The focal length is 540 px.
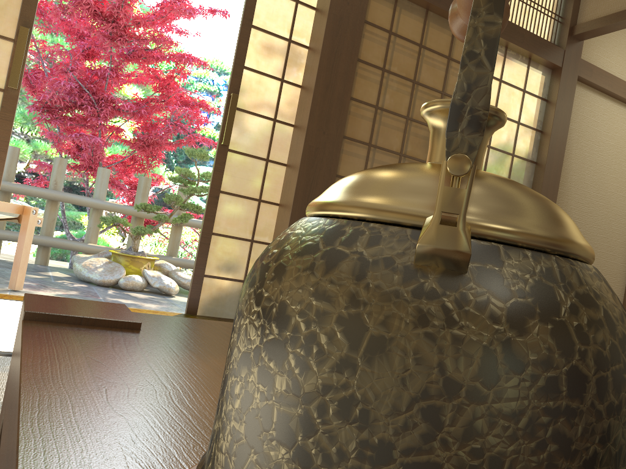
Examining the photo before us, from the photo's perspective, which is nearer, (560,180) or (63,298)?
(63,298)

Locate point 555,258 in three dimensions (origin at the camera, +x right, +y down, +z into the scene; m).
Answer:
(0.08, 0.01, 0.19)

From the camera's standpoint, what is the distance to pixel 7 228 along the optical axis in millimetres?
8025

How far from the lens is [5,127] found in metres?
2.64

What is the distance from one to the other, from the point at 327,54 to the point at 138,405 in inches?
121

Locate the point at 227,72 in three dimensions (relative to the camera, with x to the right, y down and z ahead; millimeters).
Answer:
(-1495, -2815, 9437)

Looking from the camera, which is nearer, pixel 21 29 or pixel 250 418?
pixel 250 418

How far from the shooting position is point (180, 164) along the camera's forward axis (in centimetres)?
921

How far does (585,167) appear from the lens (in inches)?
177

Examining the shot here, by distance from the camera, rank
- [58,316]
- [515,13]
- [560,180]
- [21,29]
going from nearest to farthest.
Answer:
1. [58,316]
2. [21,29]
3. [515,13]
4. [560,180]

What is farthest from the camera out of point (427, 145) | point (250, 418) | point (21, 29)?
point (427, 145)

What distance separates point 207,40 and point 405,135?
6717 mm

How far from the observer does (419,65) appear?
3.66 m

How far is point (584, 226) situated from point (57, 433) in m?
4.85

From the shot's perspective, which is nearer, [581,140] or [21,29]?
[21,29]

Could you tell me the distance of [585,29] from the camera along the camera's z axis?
161 inches

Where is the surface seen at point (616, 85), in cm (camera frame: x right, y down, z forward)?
(252, -124, 450)

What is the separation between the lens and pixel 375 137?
353cm

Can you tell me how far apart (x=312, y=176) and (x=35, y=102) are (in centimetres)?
371

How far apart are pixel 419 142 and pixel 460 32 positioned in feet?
11.5

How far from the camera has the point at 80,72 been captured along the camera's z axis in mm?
5345

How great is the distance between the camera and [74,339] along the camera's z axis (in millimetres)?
556

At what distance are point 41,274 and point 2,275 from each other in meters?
0.44
